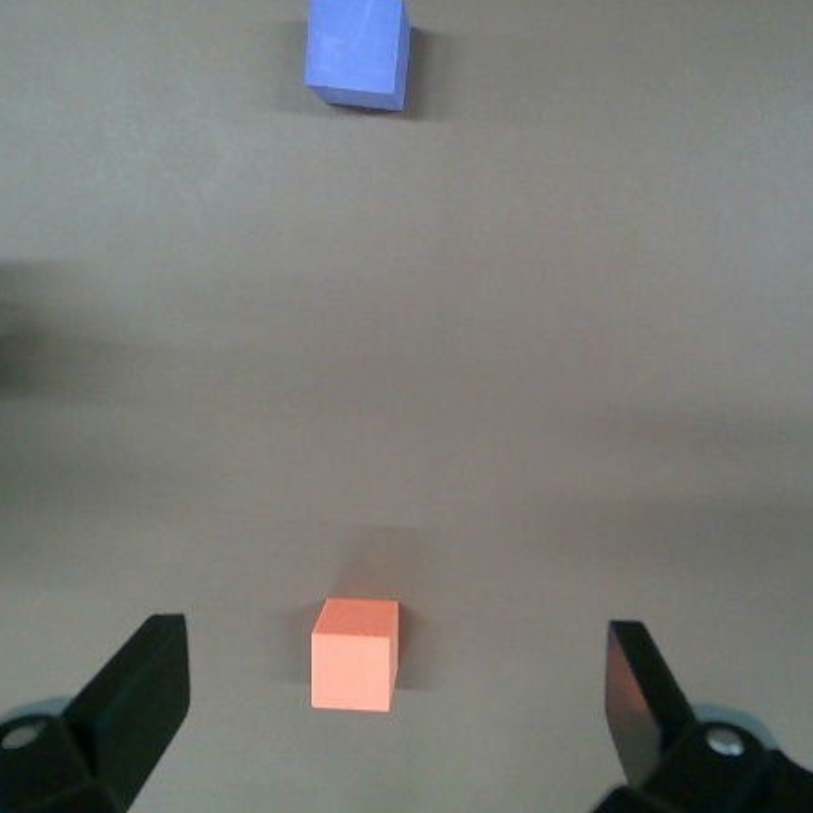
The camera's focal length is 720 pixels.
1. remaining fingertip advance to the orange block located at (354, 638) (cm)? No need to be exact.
35
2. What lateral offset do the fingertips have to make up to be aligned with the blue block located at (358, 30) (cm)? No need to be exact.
left: 4
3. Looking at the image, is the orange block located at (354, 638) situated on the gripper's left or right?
left
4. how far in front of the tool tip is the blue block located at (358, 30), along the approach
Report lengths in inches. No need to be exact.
13
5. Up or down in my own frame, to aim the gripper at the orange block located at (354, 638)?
down
